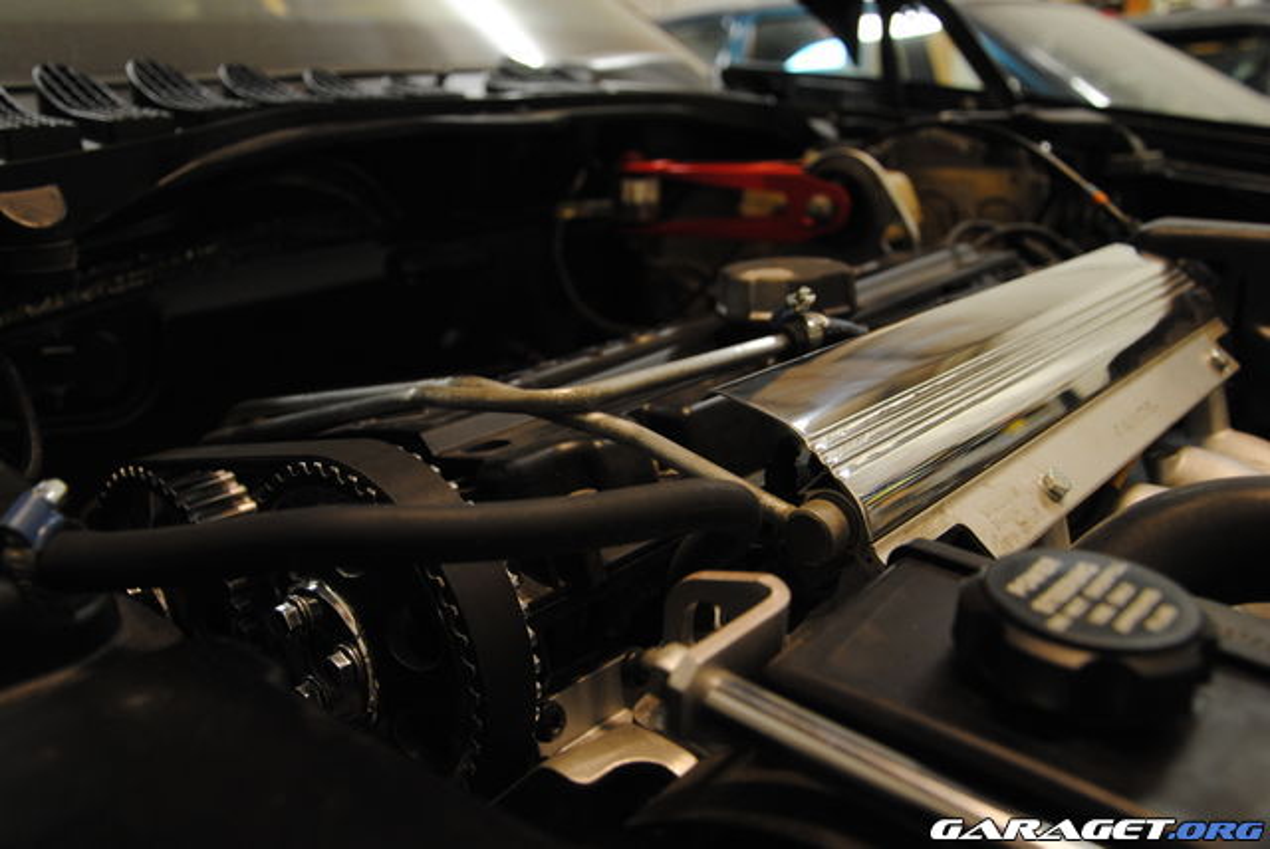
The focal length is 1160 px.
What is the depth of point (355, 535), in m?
0.34
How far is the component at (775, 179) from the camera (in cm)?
92.5
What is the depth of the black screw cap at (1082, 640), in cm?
31.6
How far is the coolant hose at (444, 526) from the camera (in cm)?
35.2
